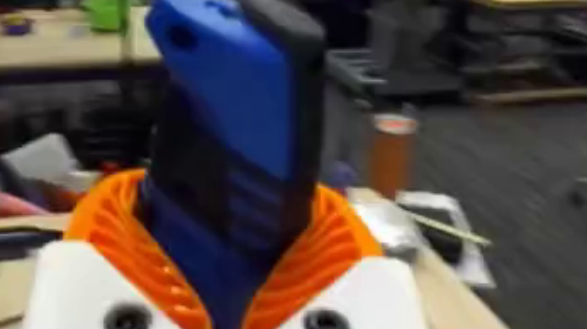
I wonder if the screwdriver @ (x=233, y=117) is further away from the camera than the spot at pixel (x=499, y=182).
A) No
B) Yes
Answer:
A
